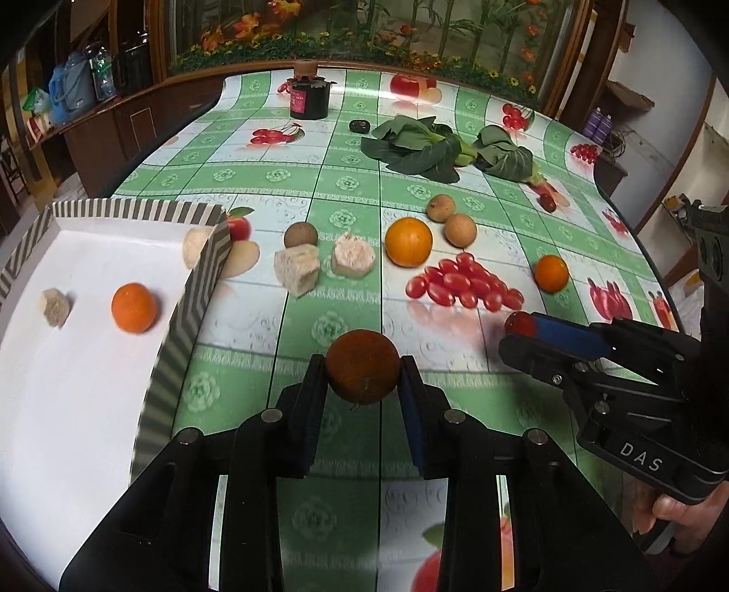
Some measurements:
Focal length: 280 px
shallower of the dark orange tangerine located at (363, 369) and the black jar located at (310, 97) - the dark orange tangerine
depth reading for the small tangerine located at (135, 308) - 12 cm
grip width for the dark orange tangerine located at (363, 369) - 3 cm
